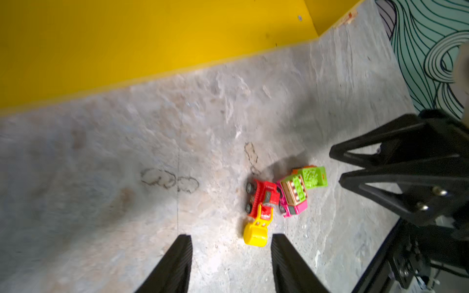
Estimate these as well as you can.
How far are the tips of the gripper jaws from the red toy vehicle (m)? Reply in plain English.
The red toy vehicle is located 0.099 metres from the end effector's fingertips.

